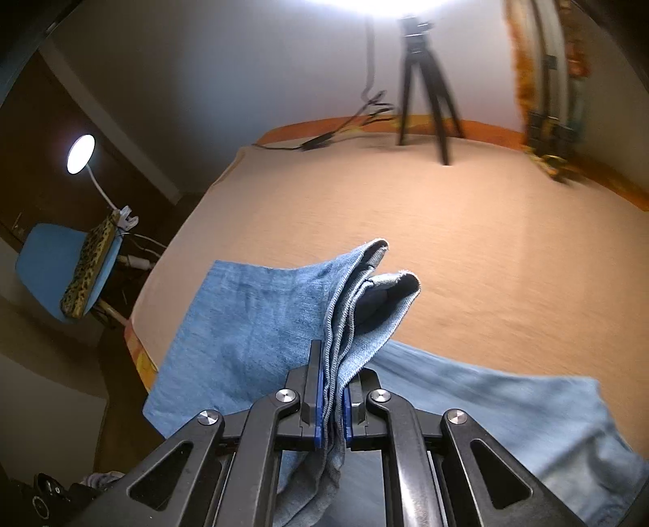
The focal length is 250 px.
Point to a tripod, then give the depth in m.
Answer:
(426,81), 0.212 m

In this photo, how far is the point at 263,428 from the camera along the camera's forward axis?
62 millimetres

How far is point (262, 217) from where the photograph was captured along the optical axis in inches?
14.48

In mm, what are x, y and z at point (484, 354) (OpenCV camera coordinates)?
(126, 61, 162)

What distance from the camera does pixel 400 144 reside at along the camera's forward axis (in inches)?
12.77

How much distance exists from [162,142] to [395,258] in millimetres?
1251

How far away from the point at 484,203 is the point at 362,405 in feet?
0.840

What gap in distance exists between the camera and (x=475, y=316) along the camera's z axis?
0.181m

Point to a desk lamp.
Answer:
(81, 154)

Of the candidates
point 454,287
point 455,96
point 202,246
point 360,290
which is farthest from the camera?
point 202,246

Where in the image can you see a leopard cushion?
[81, 268]

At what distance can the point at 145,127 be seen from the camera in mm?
812

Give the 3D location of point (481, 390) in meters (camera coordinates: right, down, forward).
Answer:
(0.110, 0.081, 0.138)

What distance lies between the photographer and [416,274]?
222 millimetres

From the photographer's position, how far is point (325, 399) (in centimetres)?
8.7

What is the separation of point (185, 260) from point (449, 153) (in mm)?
456

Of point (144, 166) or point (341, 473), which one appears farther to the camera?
point (144, 166)

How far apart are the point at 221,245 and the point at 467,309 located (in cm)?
35.5

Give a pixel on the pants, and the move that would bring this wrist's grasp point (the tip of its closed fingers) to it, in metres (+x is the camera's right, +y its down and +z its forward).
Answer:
(353,308), offset (0.012, -0.022, -0.017)

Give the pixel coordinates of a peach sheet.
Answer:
(467, 243)

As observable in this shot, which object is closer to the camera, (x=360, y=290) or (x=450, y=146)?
(x=360, y=290)

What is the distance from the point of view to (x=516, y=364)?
146 mm
